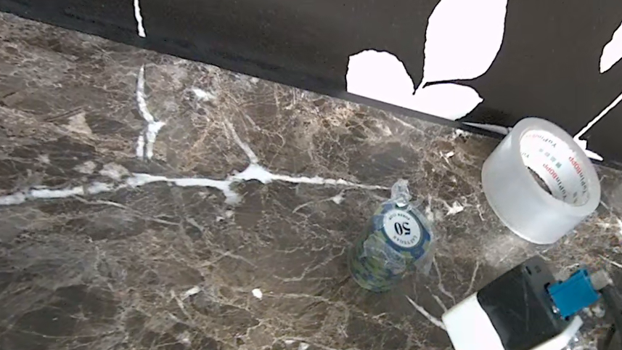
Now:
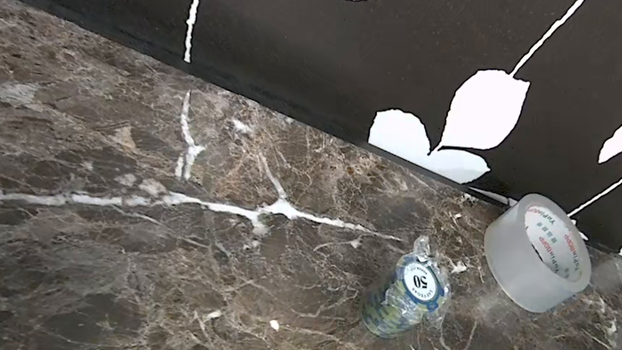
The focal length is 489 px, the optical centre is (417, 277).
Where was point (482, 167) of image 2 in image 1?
[474, 98]
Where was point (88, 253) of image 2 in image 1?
[54, 246]
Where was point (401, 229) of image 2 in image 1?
[388, 177]
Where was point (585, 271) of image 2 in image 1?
[594, 192]
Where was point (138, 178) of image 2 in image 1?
[98, 164]
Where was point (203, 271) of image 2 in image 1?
[176, 249]
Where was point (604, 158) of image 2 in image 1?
[606, 66]
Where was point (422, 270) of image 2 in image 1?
[404, 216]
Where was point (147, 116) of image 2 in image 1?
[101, 99]
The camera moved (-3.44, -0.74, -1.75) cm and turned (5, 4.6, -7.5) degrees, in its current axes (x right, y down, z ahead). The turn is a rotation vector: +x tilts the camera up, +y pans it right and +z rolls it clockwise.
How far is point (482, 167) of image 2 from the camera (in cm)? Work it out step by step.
Same point in image 1: (474, 98)
Lens distortion: small, but non-square pixels can throw off triangulation
Depth ~ 51.7 cm
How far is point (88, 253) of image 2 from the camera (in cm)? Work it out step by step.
Same point in image 1: (54, 246)
Lens distortion: small
Corrected for the turn = (54, 246) rotated by (-5, -4.6, 7.5) degrees = (-3, 235)
Shift in x = -3 - 88 = -91 px
Pixels from centre = -3 - 417 = -420 px
Depth = (focal length * move right - pixels from centre * move ahead) / shift = (489 * (-3.44) - (-420) * (-1.75)) / (-91) = (-1682.16 - 735) / (-91) = -2417.16 / (-91) = 26.6 cm
